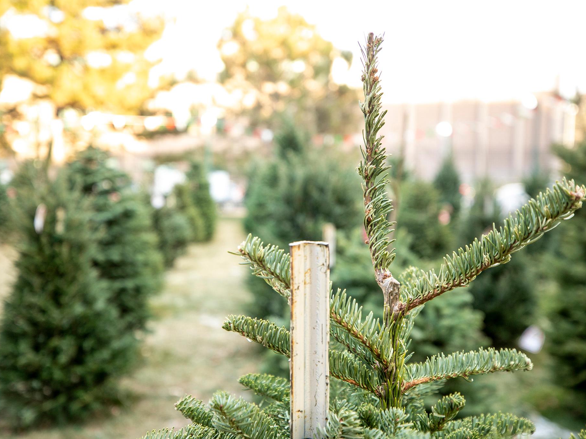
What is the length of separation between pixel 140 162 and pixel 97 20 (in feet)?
23.2

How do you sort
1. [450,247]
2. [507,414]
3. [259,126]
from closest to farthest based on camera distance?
[507,414]
[450,247]
[259,126]

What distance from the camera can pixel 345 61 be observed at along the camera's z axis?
81.1 feet

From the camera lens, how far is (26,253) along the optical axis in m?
4.14

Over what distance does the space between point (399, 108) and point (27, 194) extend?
30255mm

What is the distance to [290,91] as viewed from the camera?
24.9 m

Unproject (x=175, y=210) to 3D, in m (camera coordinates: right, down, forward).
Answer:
(-2.77, -0.21, 11.68)

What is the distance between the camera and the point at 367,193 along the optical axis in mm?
767

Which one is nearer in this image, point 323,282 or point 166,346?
point 323,282

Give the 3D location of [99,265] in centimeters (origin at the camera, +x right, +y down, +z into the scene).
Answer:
(-227, 54, 580)

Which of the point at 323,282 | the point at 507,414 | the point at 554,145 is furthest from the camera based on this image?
the point at 554,145

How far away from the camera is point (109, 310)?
14.8 feet

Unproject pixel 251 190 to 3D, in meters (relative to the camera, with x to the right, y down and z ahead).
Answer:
(-1.66, -1.15, 19.81)

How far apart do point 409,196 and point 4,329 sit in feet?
23.6

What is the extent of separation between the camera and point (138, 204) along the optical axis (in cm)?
622

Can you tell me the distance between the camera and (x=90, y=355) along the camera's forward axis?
14.2 ft

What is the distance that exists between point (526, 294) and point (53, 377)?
5.76 metres

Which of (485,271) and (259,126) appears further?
(259,126)

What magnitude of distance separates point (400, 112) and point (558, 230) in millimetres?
26338

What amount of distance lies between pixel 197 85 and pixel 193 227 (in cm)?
1076

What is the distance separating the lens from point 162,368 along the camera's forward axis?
19.1 ft

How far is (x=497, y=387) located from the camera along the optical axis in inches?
142

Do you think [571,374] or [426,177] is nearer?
[571,374]
